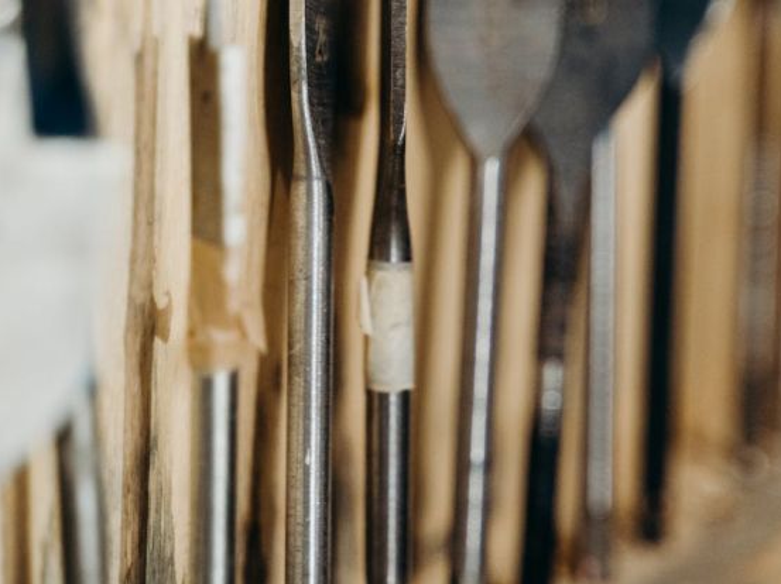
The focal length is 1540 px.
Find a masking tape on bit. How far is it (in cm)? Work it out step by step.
Position in the image: (389, 326)
Endpoints: (387, 263), (390, 391)
Size in the image = sqrt((390 - 387)^2 + (391 - 263)^2) = 128 px
Actual size: about 1.9 cm
Depth = focal length * actual size / size in the image = 1540 * 1.9 / 128 = 22.9 cm
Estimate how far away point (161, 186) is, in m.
0.212
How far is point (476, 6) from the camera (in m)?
0.245
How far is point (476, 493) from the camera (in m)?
0.252
